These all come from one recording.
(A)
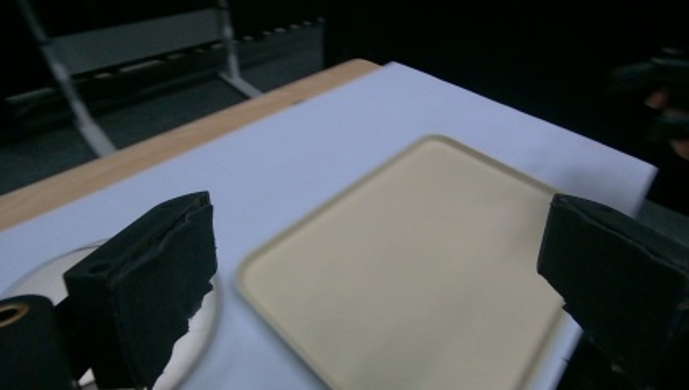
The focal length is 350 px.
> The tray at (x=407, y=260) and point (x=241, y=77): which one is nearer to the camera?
The tray at (x=407, y=260)
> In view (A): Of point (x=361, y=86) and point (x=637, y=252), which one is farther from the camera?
Point (x=361, y=86)
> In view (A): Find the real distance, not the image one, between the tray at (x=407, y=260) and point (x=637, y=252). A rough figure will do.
316 millimeters
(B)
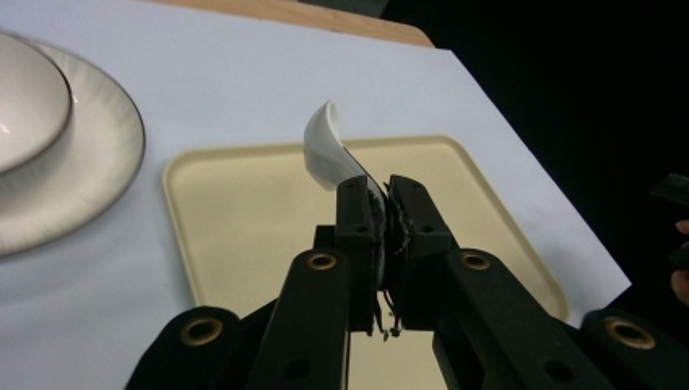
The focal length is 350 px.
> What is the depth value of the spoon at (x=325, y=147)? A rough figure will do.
157 millimeters
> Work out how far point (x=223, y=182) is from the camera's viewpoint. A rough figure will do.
296 millimeters
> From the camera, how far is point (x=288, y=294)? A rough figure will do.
62 millimeters
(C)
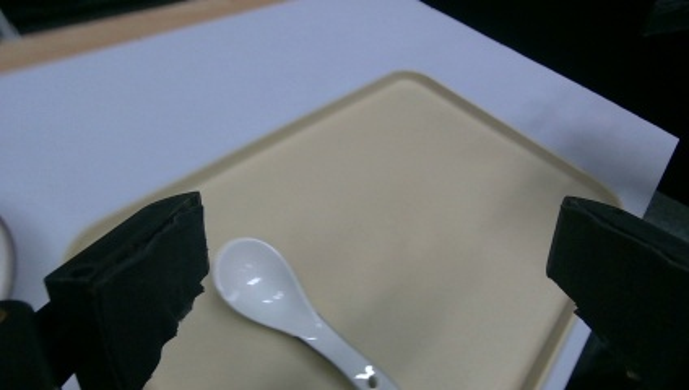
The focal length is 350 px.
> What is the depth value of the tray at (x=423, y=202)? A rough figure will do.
297 millimeters
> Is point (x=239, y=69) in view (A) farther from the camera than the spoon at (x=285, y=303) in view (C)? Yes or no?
Yes
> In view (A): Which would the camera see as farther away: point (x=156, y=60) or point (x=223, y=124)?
Point (x=156, y=60)
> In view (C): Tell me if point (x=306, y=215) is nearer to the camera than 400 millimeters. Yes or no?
Yes
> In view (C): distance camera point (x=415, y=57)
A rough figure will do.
449 millimeters
